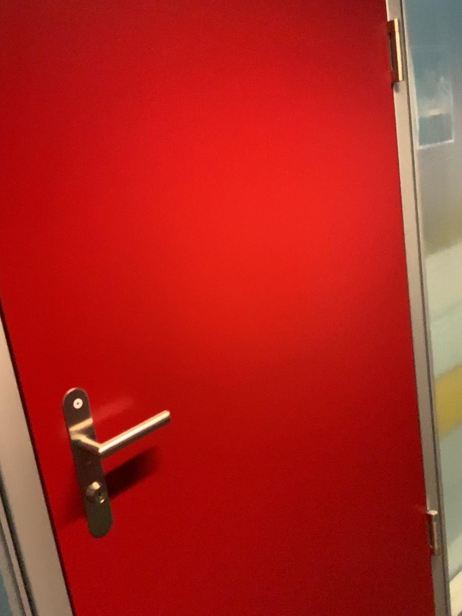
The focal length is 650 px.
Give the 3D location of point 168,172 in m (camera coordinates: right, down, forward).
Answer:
(-0.10, -0.21, 1.01)

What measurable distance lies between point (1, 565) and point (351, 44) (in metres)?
1.11

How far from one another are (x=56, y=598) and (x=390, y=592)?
94cm

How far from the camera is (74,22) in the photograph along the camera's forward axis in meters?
0.88

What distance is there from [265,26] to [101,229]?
0.48 meters

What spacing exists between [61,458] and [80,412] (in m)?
0.07

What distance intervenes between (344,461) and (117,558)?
575 millimetres

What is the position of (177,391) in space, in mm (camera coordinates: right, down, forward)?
(-87, 136, 1060)

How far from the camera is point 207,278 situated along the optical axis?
1087 mm

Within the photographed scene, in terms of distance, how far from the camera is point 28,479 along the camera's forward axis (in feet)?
2.90

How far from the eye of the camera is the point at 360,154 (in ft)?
4.42

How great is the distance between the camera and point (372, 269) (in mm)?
1415

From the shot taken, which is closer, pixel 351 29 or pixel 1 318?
pixel 1 318

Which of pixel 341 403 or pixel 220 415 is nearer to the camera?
pixel 220 415

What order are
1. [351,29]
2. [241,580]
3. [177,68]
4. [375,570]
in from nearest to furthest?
[177,68] < [241,580] < [351,29] < [375,570]

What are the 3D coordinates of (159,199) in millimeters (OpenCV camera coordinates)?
(-111, -167, 1006)

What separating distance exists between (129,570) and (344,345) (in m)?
0.62

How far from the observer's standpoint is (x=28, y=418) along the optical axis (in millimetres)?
880

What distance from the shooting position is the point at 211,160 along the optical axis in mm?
1070

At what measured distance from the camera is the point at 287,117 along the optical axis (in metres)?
1.18

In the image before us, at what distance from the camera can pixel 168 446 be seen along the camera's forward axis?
1.06m

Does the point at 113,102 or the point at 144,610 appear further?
the point at 144,610

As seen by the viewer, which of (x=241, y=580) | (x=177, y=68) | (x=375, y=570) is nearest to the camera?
(x=177, y=68)
